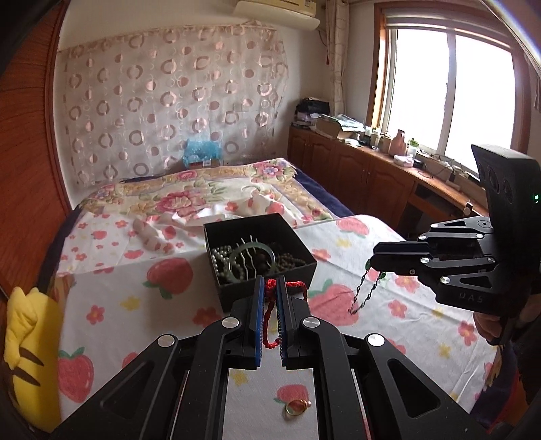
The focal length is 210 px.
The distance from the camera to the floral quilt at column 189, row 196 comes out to 1.08 metres.
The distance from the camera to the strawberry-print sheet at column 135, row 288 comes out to 0.26 metres.
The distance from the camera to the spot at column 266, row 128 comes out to 1.98 metres.
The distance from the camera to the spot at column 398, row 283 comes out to 0.31 metres.
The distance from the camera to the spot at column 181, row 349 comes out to 0.07 metres.
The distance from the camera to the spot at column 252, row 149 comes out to 2.09 metres.
